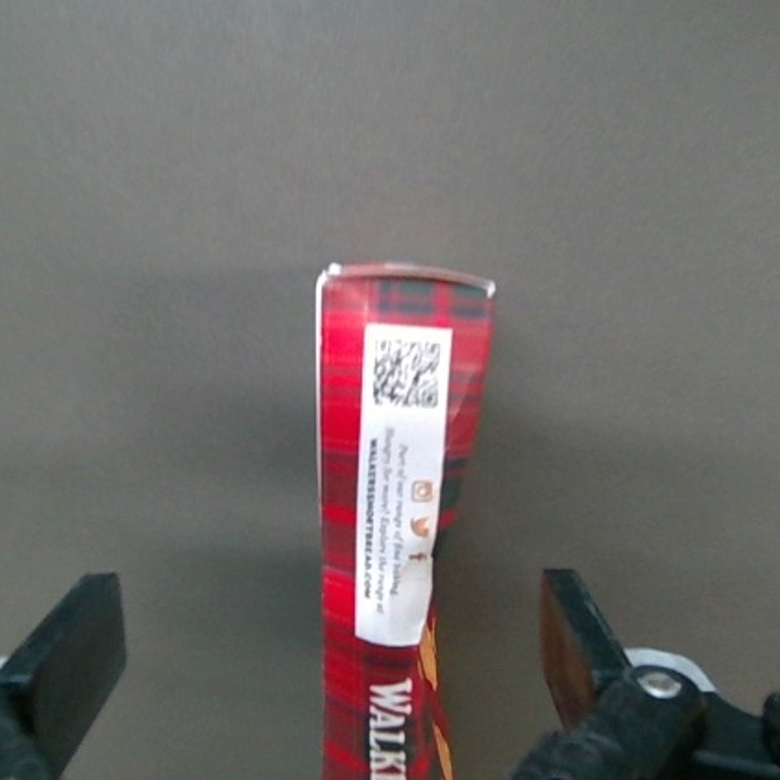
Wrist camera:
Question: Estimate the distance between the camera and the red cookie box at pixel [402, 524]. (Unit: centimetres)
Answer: Depth: 16.8 centimetres.

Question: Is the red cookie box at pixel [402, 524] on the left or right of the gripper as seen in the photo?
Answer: Easy: right.

